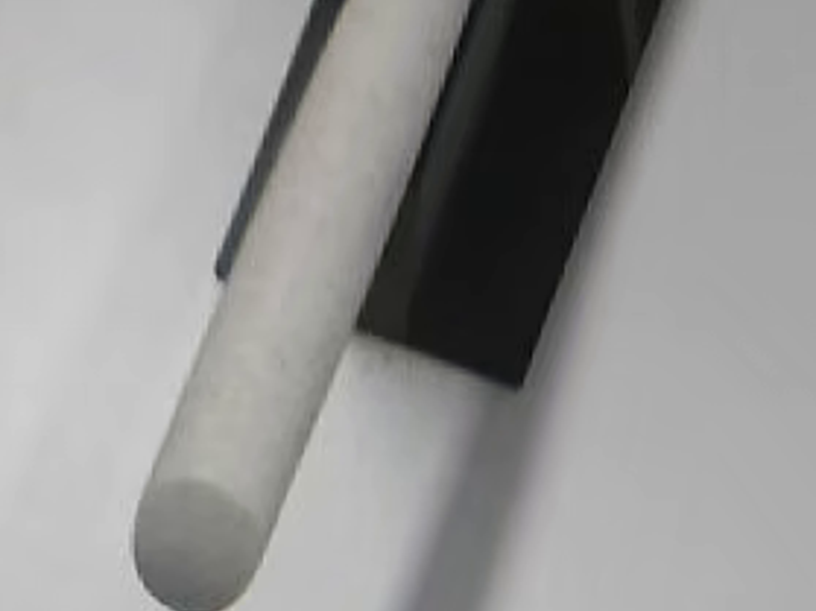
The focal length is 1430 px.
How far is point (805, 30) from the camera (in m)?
0.346
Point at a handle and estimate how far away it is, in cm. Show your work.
Position in the image: (311, 252)
Edge pixels: (264, 196), (383, 244)
Size in the image = sqrt((383 - 264)**2 + (244 - 196)**2) = 128 px
True size ~ 1.8 cm
Distance = focal length * true size / size in the image = 1430 * 1.8 / 128 = 20.1 cm
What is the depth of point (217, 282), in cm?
34.7
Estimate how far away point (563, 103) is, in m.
0.341
